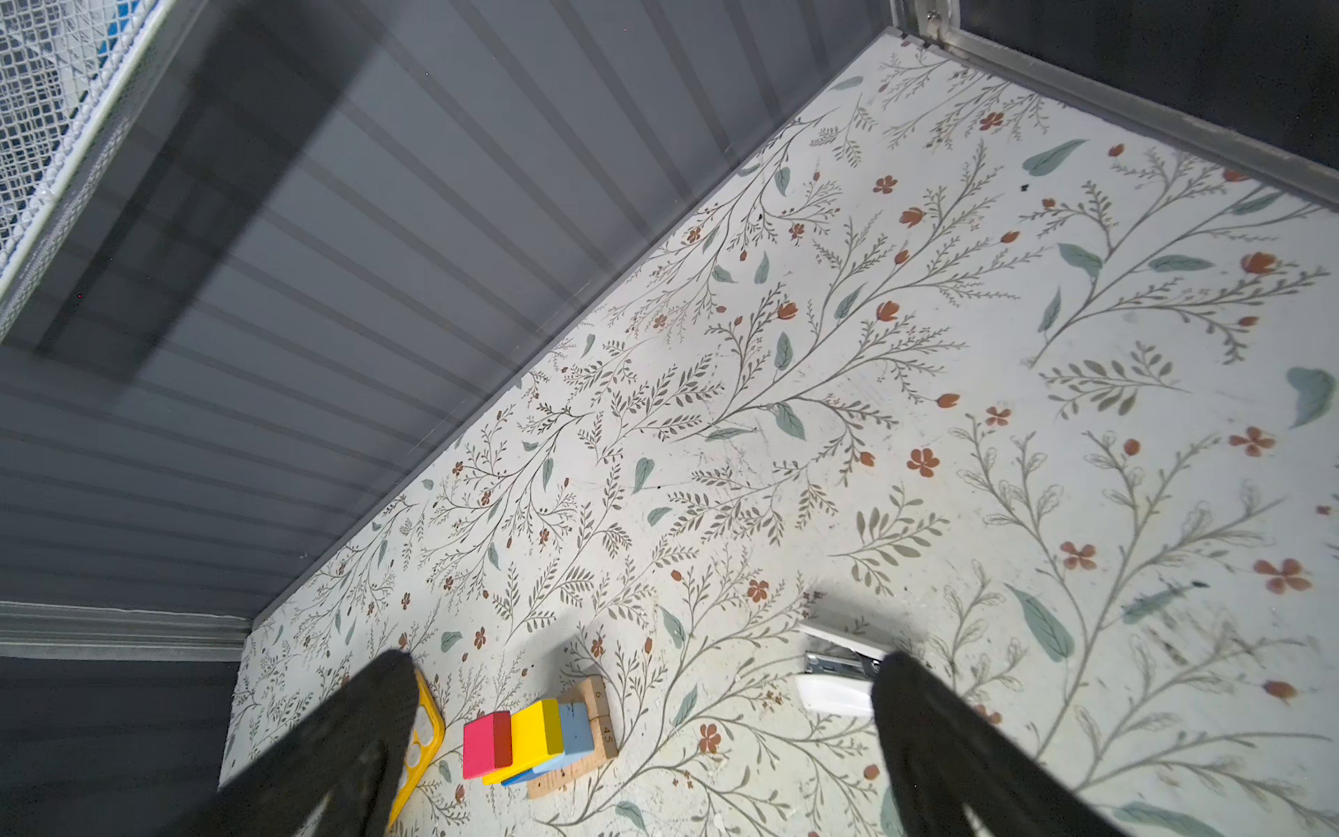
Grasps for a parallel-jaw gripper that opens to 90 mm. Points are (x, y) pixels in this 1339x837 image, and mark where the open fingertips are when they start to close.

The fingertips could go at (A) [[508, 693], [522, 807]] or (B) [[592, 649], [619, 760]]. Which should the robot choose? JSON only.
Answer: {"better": "A", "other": "misses"}

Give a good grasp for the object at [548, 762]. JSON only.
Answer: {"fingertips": [[504, 802], [554, 683]]}

